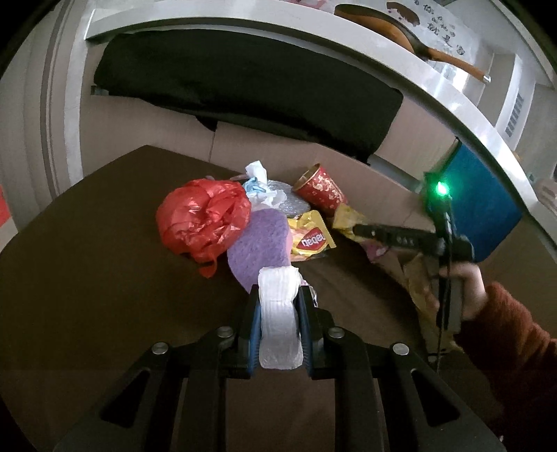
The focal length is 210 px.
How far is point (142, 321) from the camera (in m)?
0.147
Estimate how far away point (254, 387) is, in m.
0.141
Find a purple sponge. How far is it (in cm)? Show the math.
Location: (259, 247)
Endpoints: (229, 266), (288, 227)
Span in the image = √((288 - 229)² + (266 - 227)²) = 71 px
Real span ≈ 7.2 cm
Distance from the camera = focal length × real span / span in the image = 210 × 7.2 / 71 = 21.3 cm
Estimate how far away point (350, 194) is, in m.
0.406
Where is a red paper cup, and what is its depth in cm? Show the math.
Location: (322, 190)
Endpoints: (310, 203), (332, 179)
Span in the image = √((332 - 310)² + (203 - 179)²) = 33 px
Real span ≈ 5.6 cm
Distance from the camera = focal length × real span / span in the image = 210 × 5.6 / 33 = 35.6 cm
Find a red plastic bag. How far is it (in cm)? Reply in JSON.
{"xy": [204, 219], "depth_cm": 19.0}
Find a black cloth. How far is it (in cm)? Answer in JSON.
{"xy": [244, 87], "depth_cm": 28.9}
